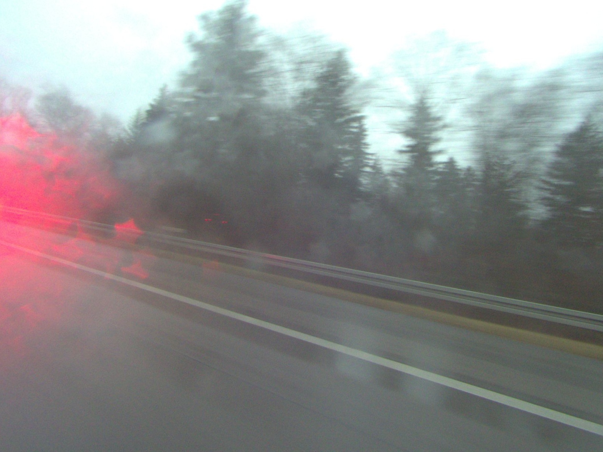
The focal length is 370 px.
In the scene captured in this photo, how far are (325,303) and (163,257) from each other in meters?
7.51

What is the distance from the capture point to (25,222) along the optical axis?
24.2 feet

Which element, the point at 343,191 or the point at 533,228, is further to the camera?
the point at 343,191

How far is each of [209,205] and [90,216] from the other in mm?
12598

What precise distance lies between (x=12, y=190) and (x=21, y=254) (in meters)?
1.97

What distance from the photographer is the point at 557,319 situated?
722cm

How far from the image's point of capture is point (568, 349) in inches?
272

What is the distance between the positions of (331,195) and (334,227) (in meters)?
2.92

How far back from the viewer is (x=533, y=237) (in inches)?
496

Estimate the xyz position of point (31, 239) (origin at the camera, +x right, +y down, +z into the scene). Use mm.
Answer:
(-6169, 306, 8867)

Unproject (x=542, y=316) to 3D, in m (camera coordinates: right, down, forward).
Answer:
(4.98, 1.81, 7.37)

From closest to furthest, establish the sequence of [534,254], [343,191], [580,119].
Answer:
1. [580,119]
2. [534,254]
3. [343,191]

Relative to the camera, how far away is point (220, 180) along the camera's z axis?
19.4 metres

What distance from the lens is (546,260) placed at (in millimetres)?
13953

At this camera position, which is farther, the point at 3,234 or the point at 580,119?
the point at 3,234

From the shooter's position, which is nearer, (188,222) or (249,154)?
(249,154)

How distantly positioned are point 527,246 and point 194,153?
1700 centimetres

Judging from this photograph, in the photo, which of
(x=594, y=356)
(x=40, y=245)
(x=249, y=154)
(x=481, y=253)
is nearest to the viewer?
(x=594, y=356)

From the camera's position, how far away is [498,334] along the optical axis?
7584 millimetres

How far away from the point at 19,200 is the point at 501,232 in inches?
603

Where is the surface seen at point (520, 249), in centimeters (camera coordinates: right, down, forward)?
(928, 96, 1526)

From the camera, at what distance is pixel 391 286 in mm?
9285

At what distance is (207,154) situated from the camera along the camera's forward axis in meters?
20.3
